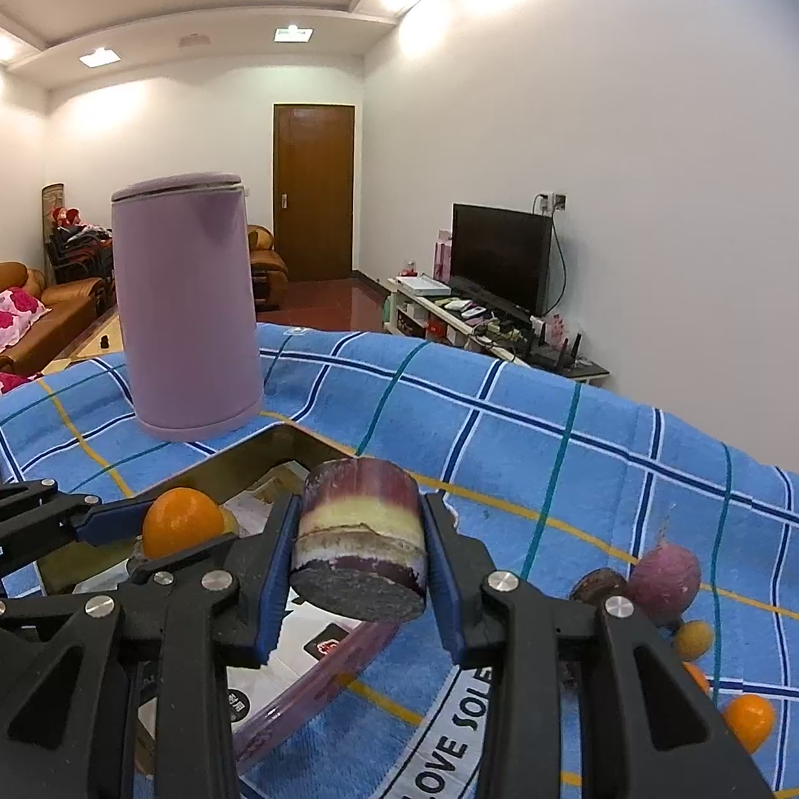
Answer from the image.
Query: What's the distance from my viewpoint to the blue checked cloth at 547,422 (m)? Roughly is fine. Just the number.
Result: 0.29
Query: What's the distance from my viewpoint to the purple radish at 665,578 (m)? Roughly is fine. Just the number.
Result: 0.16
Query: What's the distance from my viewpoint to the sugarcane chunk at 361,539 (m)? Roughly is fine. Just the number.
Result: 0.09
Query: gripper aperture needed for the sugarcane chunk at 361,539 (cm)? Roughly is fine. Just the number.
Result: 3
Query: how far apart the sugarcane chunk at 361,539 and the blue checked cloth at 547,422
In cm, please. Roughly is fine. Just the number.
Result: 25
